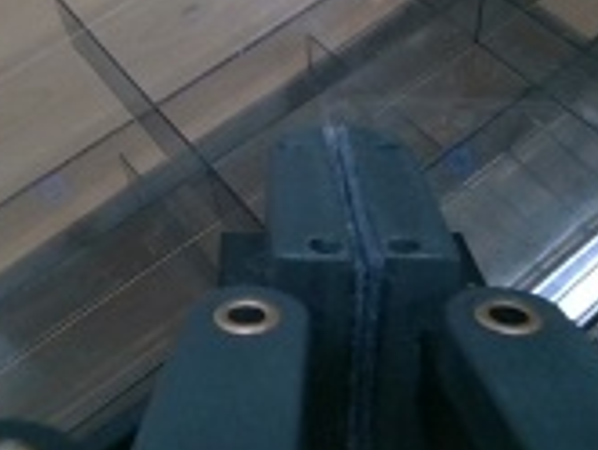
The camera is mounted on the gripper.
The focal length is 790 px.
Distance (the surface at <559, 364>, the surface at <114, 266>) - 0.18 metres.
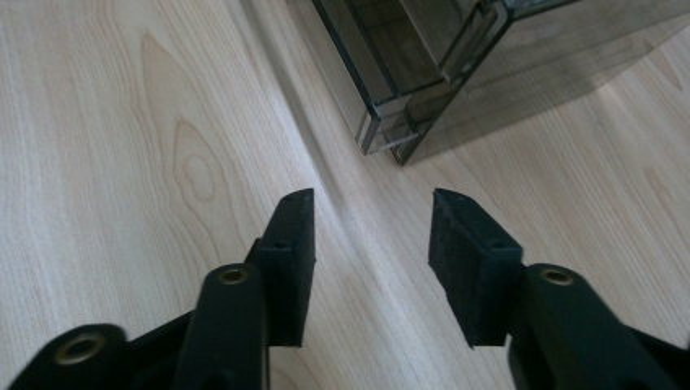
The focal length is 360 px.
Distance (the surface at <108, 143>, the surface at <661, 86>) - 0.31 metres.
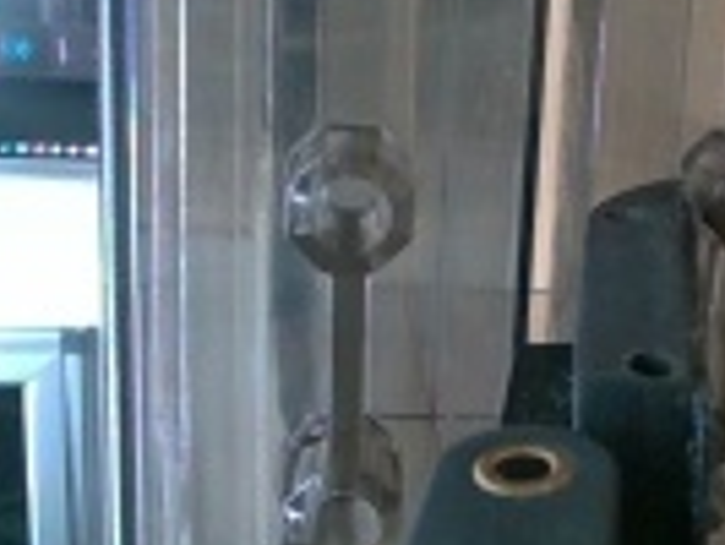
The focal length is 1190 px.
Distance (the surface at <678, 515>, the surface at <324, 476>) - 0.03 metres.
